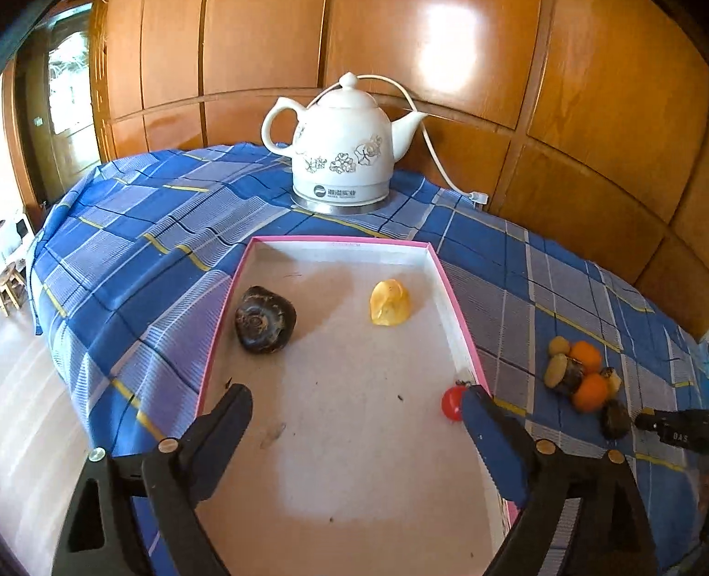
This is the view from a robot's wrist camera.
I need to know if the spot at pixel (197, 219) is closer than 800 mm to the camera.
yes
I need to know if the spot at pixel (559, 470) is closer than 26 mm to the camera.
no
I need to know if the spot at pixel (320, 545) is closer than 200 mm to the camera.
yes
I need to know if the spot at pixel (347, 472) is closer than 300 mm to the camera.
yes
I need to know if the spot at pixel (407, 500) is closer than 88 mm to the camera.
no
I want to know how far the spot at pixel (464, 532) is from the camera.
It's 0.118 m away.
